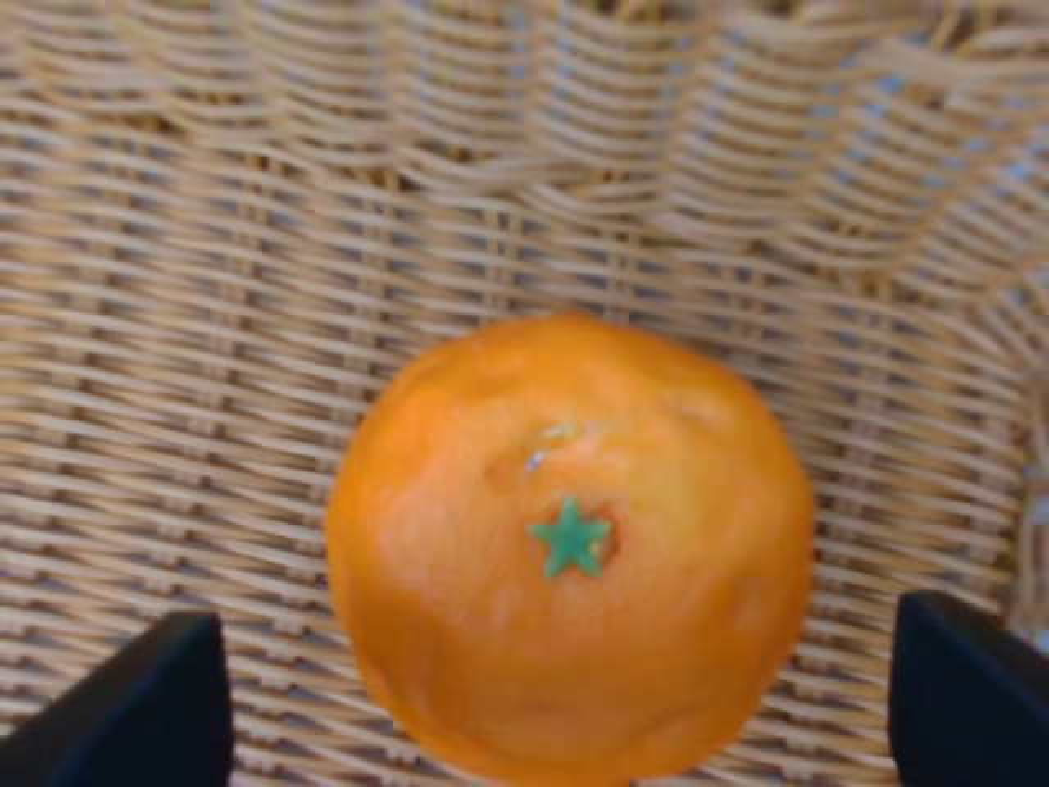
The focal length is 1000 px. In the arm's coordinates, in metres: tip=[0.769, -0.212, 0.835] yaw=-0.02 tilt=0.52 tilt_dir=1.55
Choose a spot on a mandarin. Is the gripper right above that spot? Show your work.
Mandarin: pixel (574, 550)
Going straight down, the gripper lands at: (543, 633)
Error right in the image ≈ 0.005 m
Error up in the image ≈ 0.010 m
Image right, in the arm's axes = (cos(yaw), sin(yaw)) = (cos(-0.02), sin(-0.02)) = (1.000, -0.020)
Image up, in the arm's axes = (-sin(yaw), cos(yaw)) = (0.020, 1.000)
Move = error right × image right + error up × image up = 0.005 × (1.000, -0.020) + 0.010 × (0.020, 1.000) = (0.005, 0.010) m
Goal = tip + move = (0.769, -0.212) + (0.005, 0.010) = (0.774, -0.202) m
Distance to move = √(0.005² + 0.010²) = 0.011 m
Lined up (within 0.02 m)? 0.011 < 0.02, so yes
